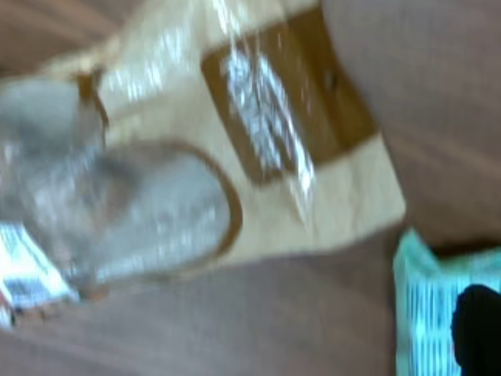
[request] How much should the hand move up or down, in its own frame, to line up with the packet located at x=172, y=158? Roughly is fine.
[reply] 4 cm down
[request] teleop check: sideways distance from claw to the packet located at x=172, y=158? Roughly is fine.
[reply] 2 cm left
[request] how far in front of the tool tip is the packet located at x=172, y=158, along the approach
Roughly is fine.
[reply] 13 cm
